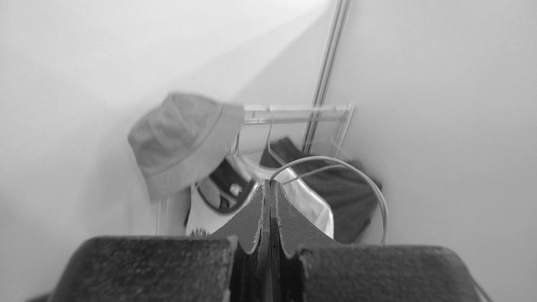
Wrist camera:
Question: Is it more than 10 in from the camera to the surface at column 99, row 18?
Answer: Yes

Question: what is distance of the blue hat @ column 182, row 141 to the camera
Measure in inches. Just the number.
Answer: 19.9

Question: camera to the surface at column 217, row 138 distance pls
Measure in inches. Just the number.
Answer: 21.0

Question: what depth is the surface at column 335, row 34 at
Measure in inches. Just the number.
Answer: 35.6

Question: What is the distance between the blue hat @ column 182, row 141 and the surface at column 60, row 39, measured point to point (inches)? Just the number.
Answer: 11.6

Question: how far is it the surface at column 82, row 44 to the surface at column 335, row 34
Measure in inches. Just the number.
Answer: 28.3

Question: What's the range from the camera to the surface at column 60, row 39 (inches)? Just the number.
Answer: 19.7

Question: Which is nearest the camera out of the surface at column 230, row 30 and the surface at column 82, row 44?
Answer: surface at column 82, row 44

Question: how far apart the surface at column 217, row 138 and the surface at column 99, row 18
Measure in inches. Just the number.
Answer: 12.8

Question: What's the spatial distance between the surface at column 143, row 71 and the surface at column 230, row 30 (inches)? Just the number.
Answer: 9.6

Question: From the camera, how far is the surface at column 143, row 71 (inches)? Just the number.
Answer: 24.1

